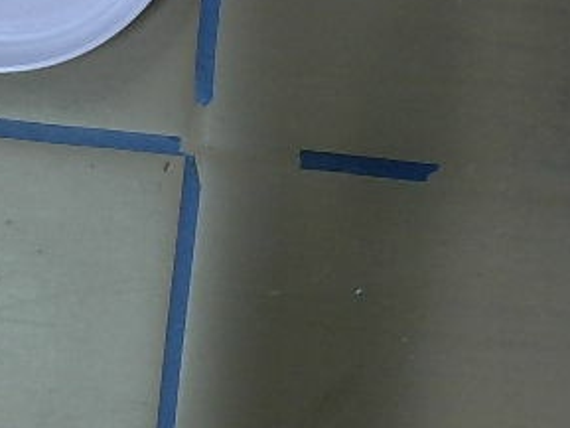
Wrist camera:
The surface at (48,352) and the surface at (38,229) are 7cm apart.
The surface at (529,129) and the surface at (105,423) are 28cm apart.
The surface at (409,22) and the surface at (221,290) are 17cm apart.
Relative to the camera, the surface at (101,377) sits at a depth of 50cm.
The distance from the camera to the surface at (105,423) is 50cm.
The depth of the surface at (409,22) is 48cm.
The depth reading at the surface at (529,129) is 49cm.
